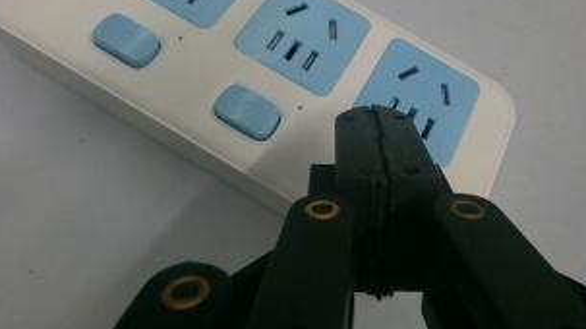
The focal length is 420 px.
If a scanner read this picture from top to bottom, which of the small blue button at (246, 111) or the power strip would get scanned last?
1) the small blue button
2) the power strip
1
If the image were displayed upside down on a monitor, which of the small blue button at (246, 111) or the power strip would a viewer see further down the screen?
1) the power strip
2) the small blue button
1
